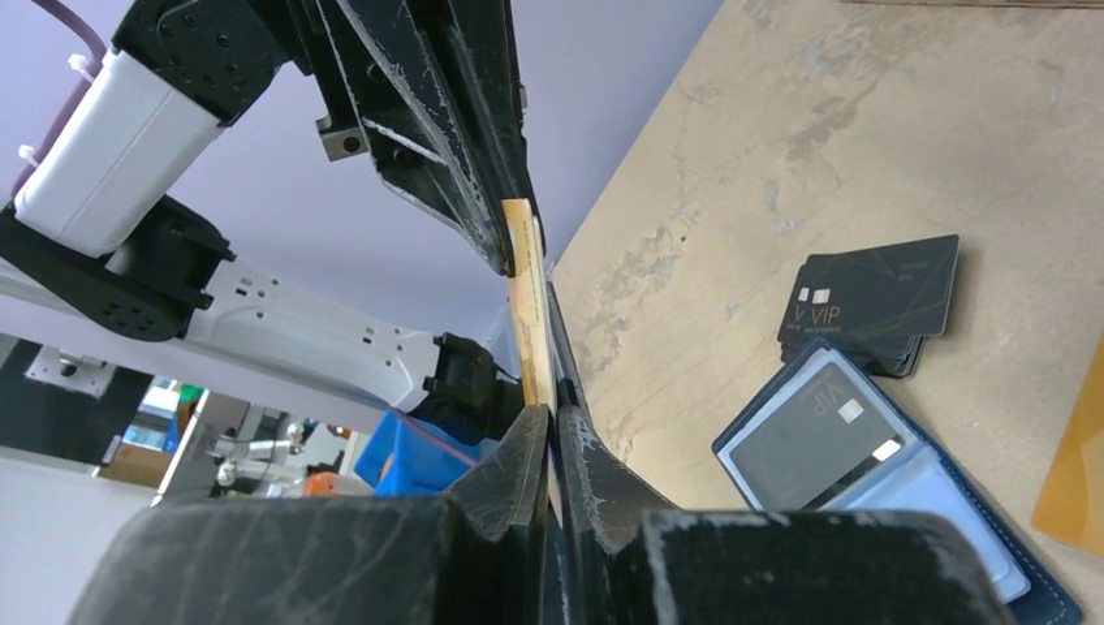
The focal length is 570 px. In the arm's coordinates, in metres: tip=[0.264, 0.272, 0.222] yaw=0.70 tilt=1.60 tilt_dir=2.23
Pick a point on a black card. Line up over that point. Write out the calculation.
Black card: at (871, 292)
Going straight down, the gripper lands at: (991, 584)
Offset right in the picture ~ 0.024 m (as if seen from straight overhead; perspective puts the point's pixel left of the landing spot)
Offset up in the picture ~ 0.145 m
Picture right, in the arm's axes = (cos(yaw), sin(yaw)) = (cos(0.70), sin(0.70)) = (0.765, 0.644)
Picture up, in the arm's axes = (-sin(yaw), cos(yaw)) = (-0.644, 0.765)
Move = offset right * picture right + offset up * picture up = 0.024 * (0.765, 0.644) + 0.145 * (-0.644, 0.765) = (-0.075, 0.126) m
Target = tip + move = (0.264, 0.272) + (-0.075, 0.126) = (0.189, 0.398) m
Distance to move = sqrt((-0.075)**2 + 0.126**2) = 0.147 m
Lined up before the move (within 0.02 m)? 0.147 >= 0.02, so no
